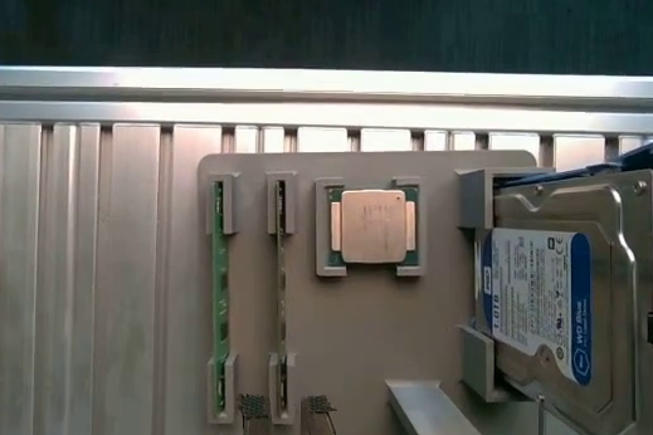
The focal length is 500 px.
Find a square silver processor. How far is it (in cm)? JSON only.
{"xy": [373, 213], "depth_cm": 29.2}
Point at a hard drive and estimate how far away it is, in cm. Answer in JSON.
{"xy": [566, 265], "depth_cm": 19.9}
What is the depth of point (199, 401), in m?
0.316
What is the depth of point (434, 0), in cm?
114.8
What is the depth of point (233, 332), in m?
0.310
